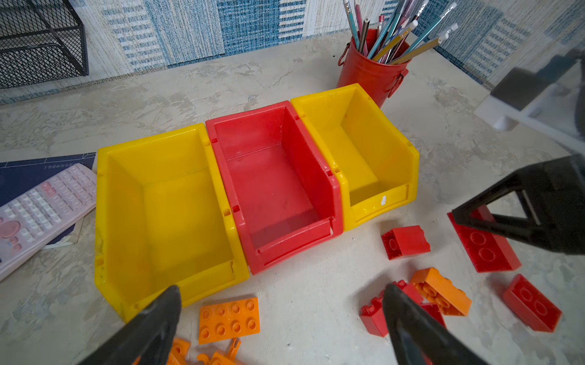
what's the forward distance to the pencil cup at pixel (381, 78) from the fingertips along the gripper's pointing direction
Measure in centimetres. Roughly 27.8 cm
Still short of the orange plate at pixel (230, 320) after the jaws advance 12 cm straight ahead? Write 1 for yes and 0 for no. 0
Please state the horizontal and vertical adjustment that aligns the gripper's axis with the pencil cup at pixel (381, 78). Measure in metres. Right: 0.156 m, up: 0.074 m
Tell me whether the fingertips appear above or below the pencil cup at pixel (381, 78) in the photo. Below
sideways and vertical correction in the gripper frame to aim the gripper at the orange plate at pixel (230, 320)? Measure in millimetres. Left: 53 mm, down: 142 mm
